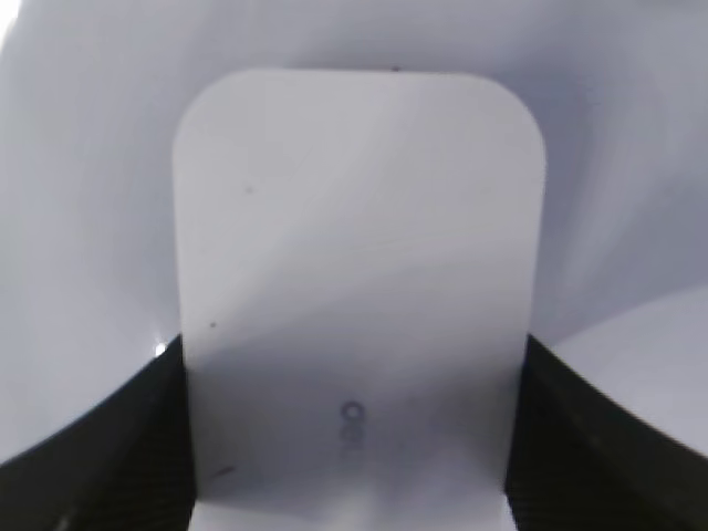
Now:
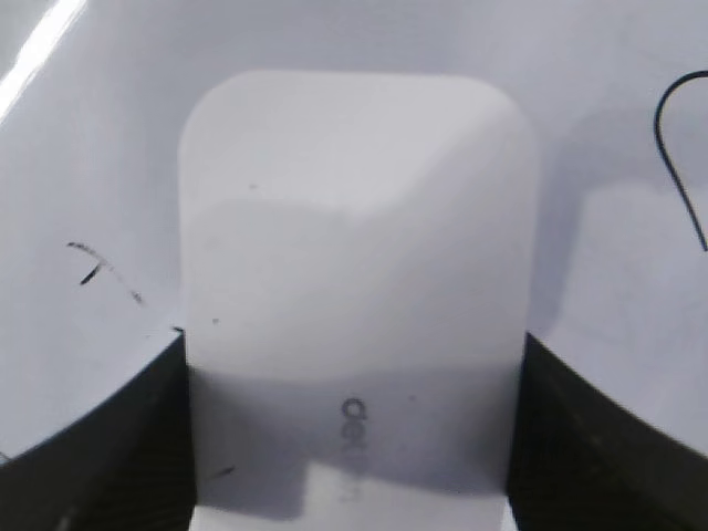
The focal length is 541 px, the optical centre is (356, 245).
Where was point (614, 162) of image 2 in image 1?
out of view
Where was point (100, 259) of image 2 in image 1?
hidden
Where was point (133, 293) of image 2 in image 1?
out of view
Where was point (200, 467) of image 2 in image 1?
moved
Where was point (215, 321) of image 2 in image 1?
moved
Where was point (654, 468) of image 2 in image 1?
on the gripper
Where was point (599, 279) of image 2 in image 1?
out of view
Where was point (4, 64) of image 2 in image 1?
out of view
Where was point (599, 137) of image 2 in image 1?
out of view
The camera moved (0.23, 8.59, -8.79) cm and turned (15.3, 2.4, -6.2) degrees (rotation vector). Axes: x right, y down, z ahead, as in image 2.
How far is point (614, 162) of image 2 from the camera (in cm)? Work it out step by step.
Same point in image 1: out of view, so can't triangulate
Estimated depth ≈ 19.8 cm
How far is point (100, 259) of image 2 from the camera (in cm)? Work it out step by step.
Same point in image 1: hidden, so can't triangulate
Estimated depth ≈ 20.3 cm
